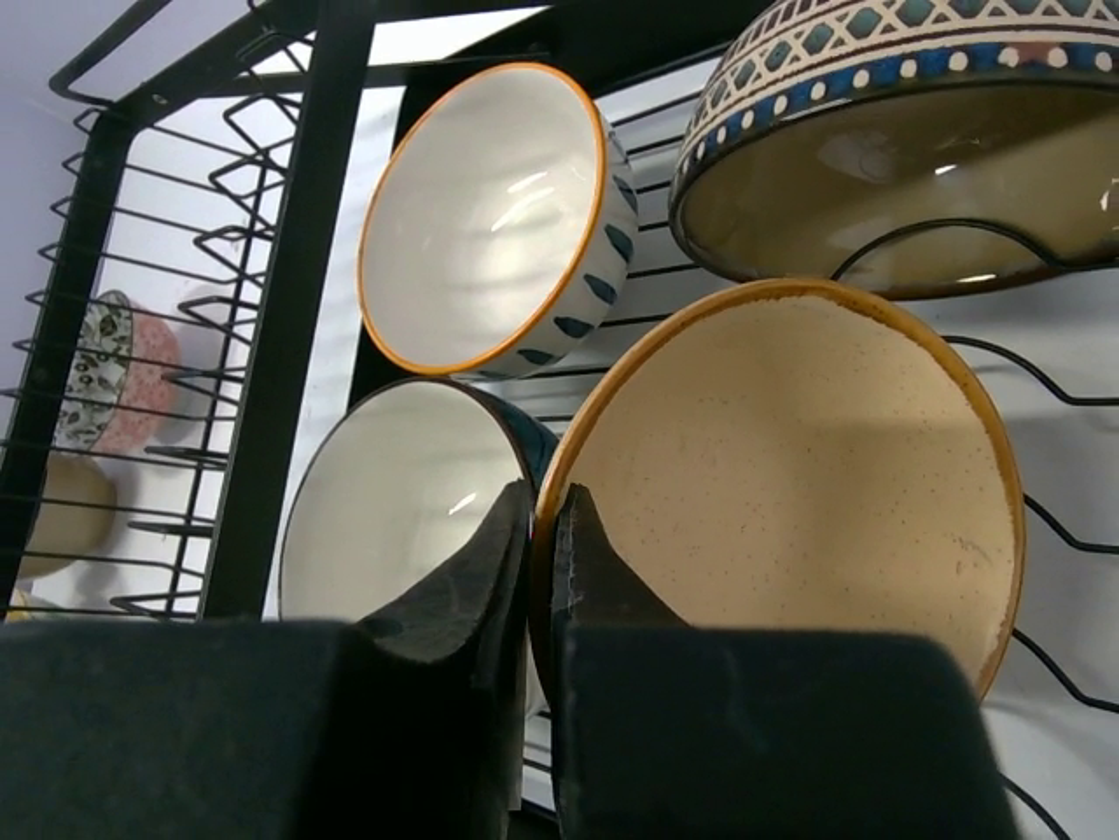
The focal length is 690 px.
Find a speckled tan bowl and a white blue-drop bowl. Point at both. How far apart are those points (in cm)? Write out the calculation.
Speckled tan bowl: pixel (805, 473), depth: about 15.8 cm
White blue-drop bowl: pixel (481, 219), depth: about 28.1 cm
Gap in the image plane: about 13.0 cm
Depth gap = 28.1 - 15.8 = 12.3 cm
Straight-line distance = sqrt(gap in the image plane^2 + depth gap^2) = sqrt(13.0^2 + 12.3^2) = 17.9 cm
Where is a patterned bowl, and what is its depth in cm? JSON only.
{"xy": [892, 158], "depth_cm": 18.8}
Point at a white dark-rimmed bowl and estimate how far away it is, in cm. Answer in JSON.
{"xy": [394, 499], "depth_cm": 24.3}
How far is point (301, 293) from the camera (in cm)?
20.8
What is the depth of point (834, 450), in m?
0.157
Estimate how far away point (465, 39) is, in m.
0.274
